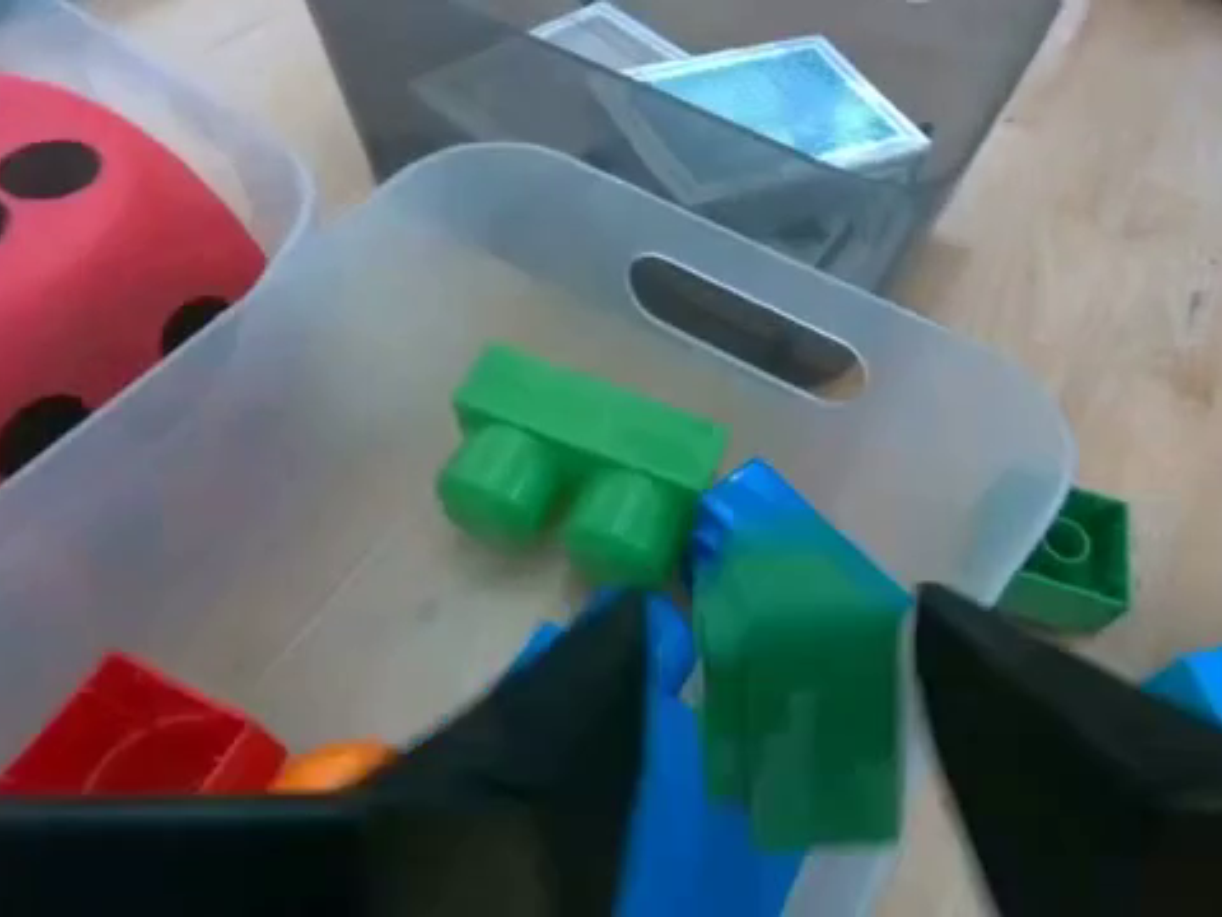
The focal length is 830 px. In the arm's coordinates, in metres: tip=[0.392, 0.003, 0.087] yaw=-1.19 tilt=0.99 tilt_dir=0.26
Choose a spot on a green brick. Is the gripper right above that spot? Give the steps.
Green brick: at (800, 689)
Where the gripper would land: (775, 611)
Offset right in the image ≈ 0.000 m
Offset up in the image ≈ -0.014 m
Image right, in the arm's axes = (cos(yaw), sin(yaw)) = (cos(-1.19), sin(-1.19)) = (0.372, -0.928)
Image up, in the arm's axes = (-sin(yaw), cos(yaw)) = (0.928, 0.372)
Move = offset right × image right + offset up × image up = 0.000 × (0.372, -0.928) + (-0.014) × (0.928, 0.372) = (-0.013, -0.005) m
Goal = tip + move = (0.392, 0.003) + (-0.013, -0.005) = (0.379, -0.002) m
Length of the move = √((-0.013)² + (-0.005)²) = 0.014 m
Lined up (within 0.02 m)? 0.014 < 0.02, so yes
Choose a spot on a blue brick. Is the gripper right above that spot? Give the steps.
Blue brick: at (767, 510)
Where the gripper would land: (775, 611)
Offset right in the image ≈ 0.014 m
Offset up in the image ≈ 0.051 m
Image right, in the arm's axes = (cos(yaw), sin(yaw)) = (cos(-1.19), sin(-1.19)) = (0.372, -0.928)
Image up, in the arm's axes = (-sin(yaw), cos(yaw)) = (0.928, 0.372)
Move = offset right × image right + offset up × image up = 0.014 × (0.372, -0.928) + 0.051 × (0.928, 0.372) = (0.053, 0.006) m
Goal = tip + move = (0.392, 0.003) + (0.053, 0.006) = (0.445, 0.009) m
Length of the move = √(0.053² + 0.006²) = 0.053 m
Lined up (within 0.02 m)? 0.053 ≥ 0.02, so no
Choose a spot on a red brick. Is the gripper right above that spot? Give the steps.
Red brick: at (133, 727)
Where the gripper would land: (775, 611)
Offset right in the image ≈ -0.102 m
Offset up in the image ≈ -0.001 m
Image right, in the arm's axes = (cos(yaw), sin(yaw)) = (cos(-1.19), sin(-1.19)) = (0.372, -0.928)
Image up, in the arm's axes = (-sin(yaw), cos(yaw)) = (0.928, 0.372)
Move = offset right × image right + offset up × image up = -0.102 × (0.372, -0.928) + (-0.001) × (0.928, 0.372) = (-0.039, 0.094) m
Goal = tip + move = (0.392, 0.003) + (-0.039, 0.094) = (0.353, 0.097) m
Length of the move = √((-0.039)² + 0.094²) = 0.102 m
Lined up (within 0.02 m)? 0.102 ≥ 0.02, so no
